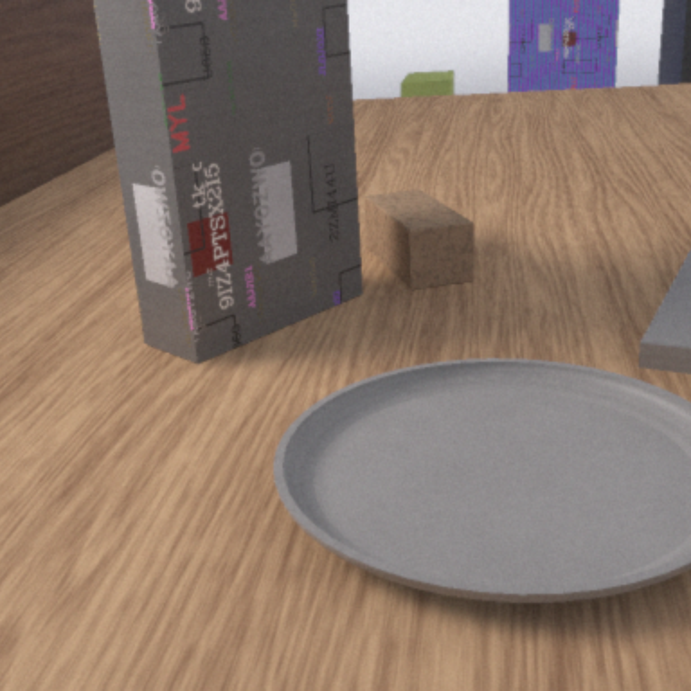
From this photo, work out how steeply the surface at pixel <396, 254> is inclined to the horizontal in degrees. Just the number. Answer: 90
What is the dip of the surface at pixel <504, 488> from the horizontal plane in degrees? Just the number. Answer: 0
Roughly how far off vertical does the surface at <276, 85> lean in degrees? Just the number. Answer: 0
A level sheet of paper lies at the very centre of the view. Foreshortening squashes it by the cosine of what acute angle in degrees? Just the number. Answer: 68
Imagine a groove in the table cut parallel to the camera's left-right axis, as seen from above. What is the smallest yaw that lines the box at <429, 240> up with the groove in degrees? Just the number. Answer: 75
